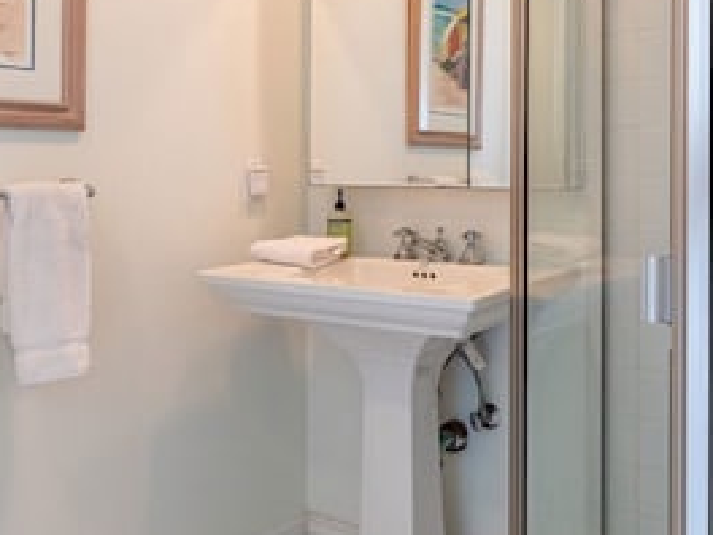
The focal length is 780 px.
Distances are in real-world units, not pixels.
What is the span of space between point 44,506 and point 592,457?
120 centimetres

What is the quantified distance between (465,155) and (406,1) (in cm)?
47

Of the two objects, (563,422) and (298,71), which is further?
(298,71)

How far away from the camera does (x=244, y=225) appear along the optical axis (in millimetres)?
2267

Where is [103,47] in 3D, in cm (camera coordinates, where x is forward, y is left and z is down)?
(183, 59, -53)

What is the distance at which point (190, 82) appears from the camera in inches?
80.4

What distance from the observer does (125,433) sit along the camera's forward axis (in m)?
2.02

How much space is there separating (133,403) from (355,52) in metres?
1.11

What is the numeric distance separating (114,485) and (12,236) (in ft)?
2.27

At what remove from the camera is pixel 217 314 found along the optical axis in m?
2.21

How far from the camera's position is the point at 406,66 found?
2.13 meters

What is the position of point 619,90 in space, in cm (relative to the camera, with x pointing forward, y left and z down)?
(142, -51, -34)

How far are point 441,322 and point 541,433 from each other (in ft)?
1.17

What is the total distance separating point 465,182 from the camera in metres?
2.07

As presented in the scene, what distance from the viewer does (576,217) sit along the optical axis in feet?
5.43

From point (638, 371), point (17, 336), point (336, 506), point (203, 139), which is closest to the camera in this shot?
point (638, 371)

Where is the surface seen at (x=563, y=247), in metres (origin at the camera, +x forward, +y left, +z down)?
(1.70, -0.46, -0.05)

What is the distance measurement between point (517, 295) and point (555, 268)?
106mm

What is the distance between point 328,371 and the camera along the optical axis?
247cm

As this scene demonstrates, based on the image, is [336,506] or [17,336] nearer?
[17,336]

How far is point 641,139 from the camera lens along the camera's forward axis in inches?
51.1

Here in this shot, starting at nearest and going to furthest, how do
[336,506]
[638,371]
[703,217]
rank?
[703,217] < [638,371] < [336,506]
